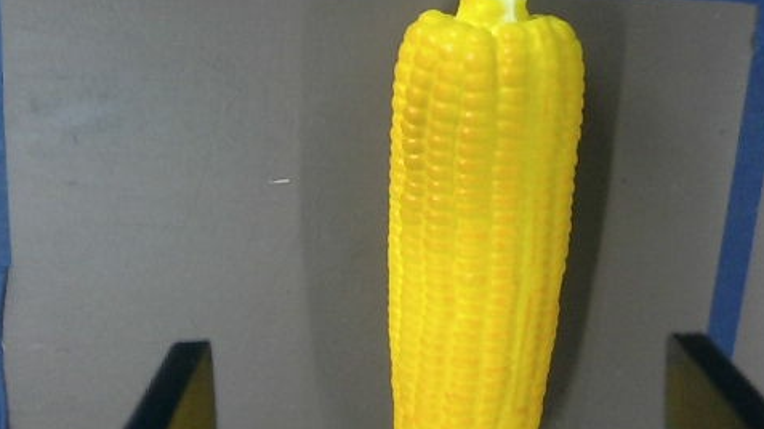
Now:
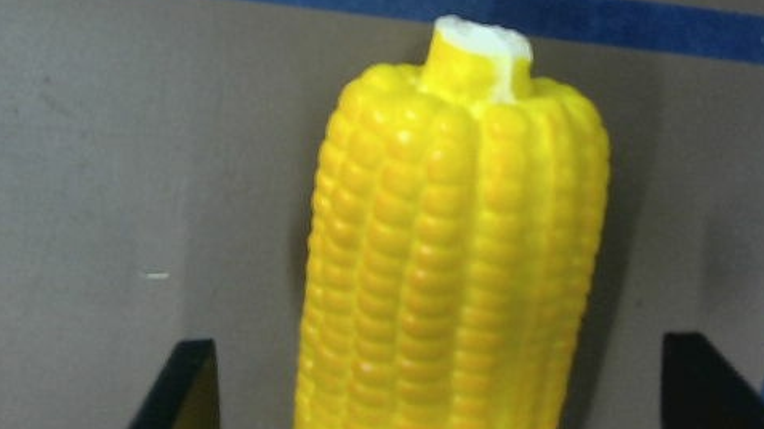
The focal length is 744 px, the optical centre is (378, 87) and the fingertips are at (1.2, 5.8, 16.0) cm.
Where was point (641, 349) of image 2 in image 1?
[628, 212]
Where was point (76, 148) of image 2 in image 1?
[223, 94]
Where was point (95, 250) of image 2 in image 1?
[238, 166]
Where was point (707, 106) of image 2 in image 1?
[656, 31]
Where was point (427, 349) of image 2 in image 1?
[475, 179]
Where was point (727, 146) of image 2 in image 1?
[674, 58]
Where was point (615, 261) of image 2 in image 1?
[603, 149]
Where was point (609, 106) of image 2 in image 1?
[587, 37]
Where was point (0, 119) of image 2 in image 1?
[171, 77]
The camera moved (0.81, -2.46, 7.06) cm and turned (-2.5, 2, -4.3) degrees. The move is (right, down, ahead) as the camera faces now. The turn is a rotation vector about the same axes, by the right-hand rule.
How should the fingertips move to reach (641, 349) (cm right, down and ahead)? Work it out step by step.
Same point in image 1: (628, 212)
Lens distortion: small
Without the rotation = (628, 212) rotated by (2.5, -2, 4.3) degrees = (589, 195)
Disparity in y = 195 - 349 = -154 px
Pixels from centre = 195 - 87 = 108 px
Depth = (focal length × move down - pixels from centre × move ahead) / disparity = (744 × (-2.46) - 108 × 7.06) / (-154) = (-1830.24 - 762.48) / (-154) = -2592.72 / (-154) = 16.8 cm
Right of the camera = (x - centre x) × depth / focal length = (641 - 378) × 16.8 / 744 = 5.9 cm
Down from the camera = (y - centre y) × depth / focal length = (349 - 87) × 16.8 / 744 = 5.9 cm
From the fingertips = (right, down, depth) - fingertips = (5.9, 5.9, 16.8) - (1.2, 5.8, 16.0) = (4.7, 0.1, 0.8) cm
Would closing now pinch that exact spot? maybe
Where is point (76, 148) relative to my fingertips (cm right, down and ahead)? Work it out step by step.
Same point in image 1: (223, 94)
Lens distortion: small
Without the rotation = (223, 94) rotated by (2.5, -2, 4.3) degrees = (197, 49)
Disparity in x = 197 - 76 = 121 px
Pixels from centre = 197 - 378 = -181 px
Depth = (focal length × move right - pixels from centre × move ahead) / disparity = (744 × 0.81 - (-181) × 7.06) / 121 = (602.64 - (-1277.86)) / 121 = 1880.5 / 121 = 15.5 cm
Right of the camera = (x - centre x) × depth / focal length = (76 - 378) × 15.5 / 744 = -6.3 cm
Down from the camera = (y - centre y) × depth / focal length = (148 - 87) × 15.5 / 744 = 1.3 cm
From the fingertips = (right, down, depth) - fingertips = (-6.3, 1.3, 15.5) - (1.2, 5.8, 16.0) = (-7.5, -4.5, -0.5) cm
Would closing now pinch that exact spot? no
